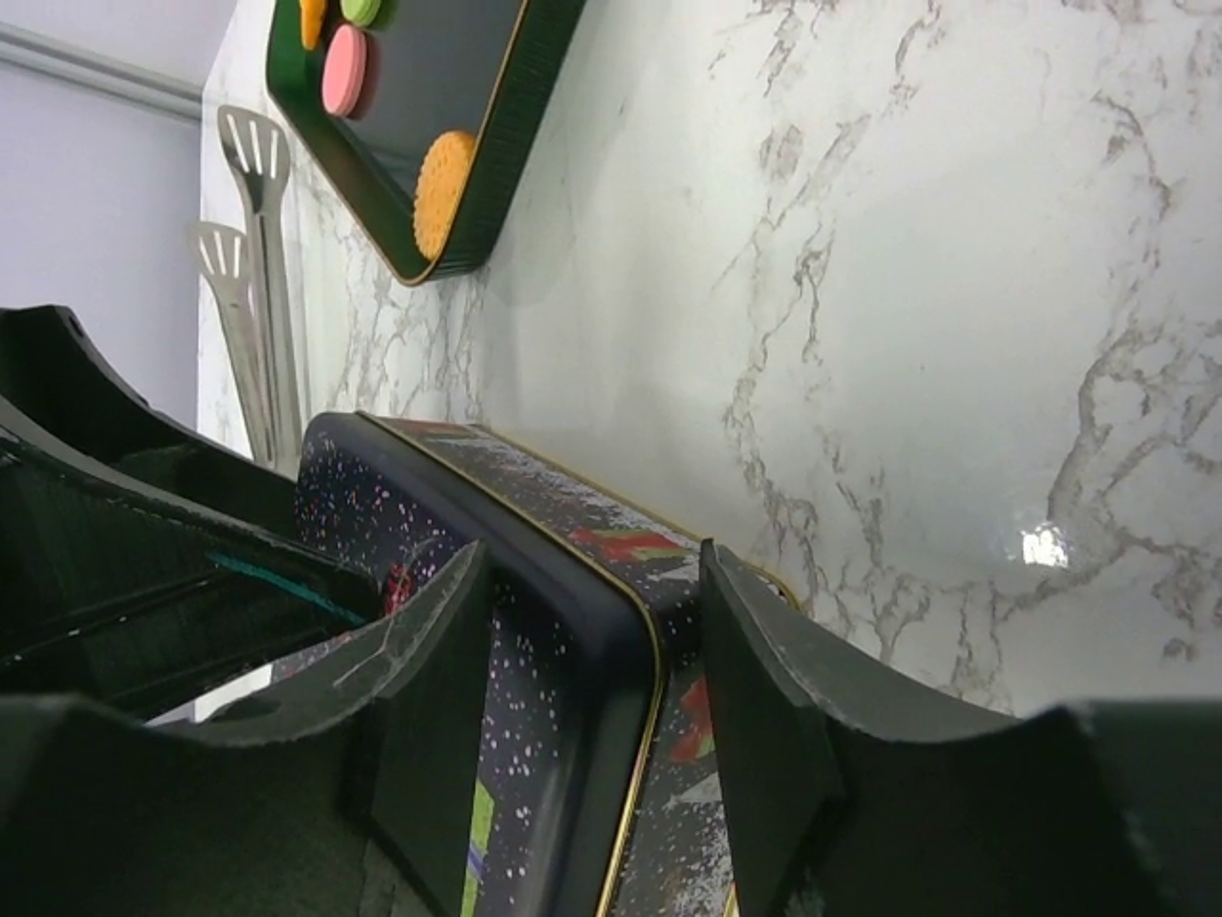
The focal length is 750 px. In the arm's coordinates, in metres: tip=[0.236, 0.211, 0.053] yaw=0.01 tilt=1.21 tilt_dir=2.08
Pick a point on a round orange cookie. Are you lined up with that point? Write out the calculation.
Round orange cookie: pixel (447, 163)
Where the gripper would land if it went straight down: (597, 564)
Offset right in the image ≈ -0.124 m
Offset up in the image ≈ 0.143 m
Image right, in the arm's axes = (cos(yaw), sin(yaw)) = (cos(0.01), sin(0.01)) = (1.000, 0.010)
Image up, in the arm's axes = (-sin(yaw), cos(yaw)) = (-0.010, 1.000)
Move = offset right × image right + offset up × image up = -0.124 × (1.000, 0.010) + 0.143 × (-0.010, 1.000) = (-0.125, 0.142) m
Target = tip + move = (0.236, 0.211) + (-0.125, 0.142) = (0.111, 0.353) m
Distance to move = √((-0.125)² + 0.142²) = 0.189 m
Lined up (within 0.02 m)? 0.189 ≥ 0.02, so no
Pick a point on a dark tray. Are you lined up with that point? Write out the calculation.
Dark tray: pixel (472, 62)
Where the gripper would land if it went straight down: (597, 564)
Offset right in the image ≈ -0.132 m
Offset up in the image ≈ 0.193 m
Image right, in the arm's axes = (cos(yaw), sin(yaw)) = (cos(0.01), sin(0.01)) = (1.000, 0.010)
Image up, in the arm's axes = (-sin(yaw), cos(yaw)) = (-0.010, 1.000)
Move = offset right × image right + offset up × image up = -0.132 × (1.000, 0.010) + 0.193 × (-0.010, 1.000) = (-0.134, 0.192) m
Target = tip + move = (0.236, 0.211) + (-0.134, 0.192) = (0.102, 0.403) m
Distance to move = √((-0.134)² + 0.192²) = 0.234 m
Lined up (within 0.02 m)? 0.234 ≥ 0.02, so no
